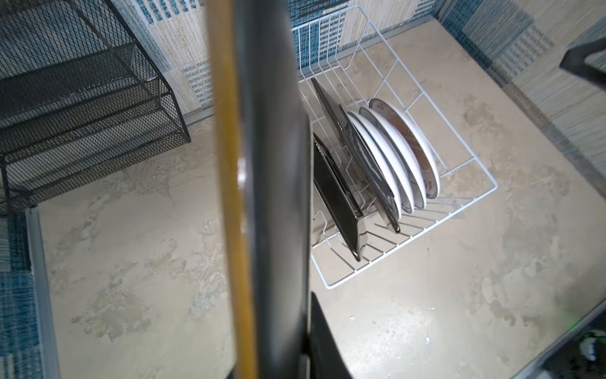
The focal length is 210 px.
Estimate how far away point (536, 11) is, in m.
0.49
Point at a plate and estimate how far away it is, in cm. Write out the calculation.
Location: (386, 109)
Opposite edges: (383, 101), (439, 188)
Span in the image = sqrt((439 - 383)^2 + (188 - 101)^2) = 103 px
True span ≈ 14.9 cm
Depth = focal length * true span / span in the image = 210 * 14.9 / 103 = 30.4 cm
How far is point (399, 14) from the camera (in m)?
0.60
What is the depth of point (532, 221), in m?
0.45
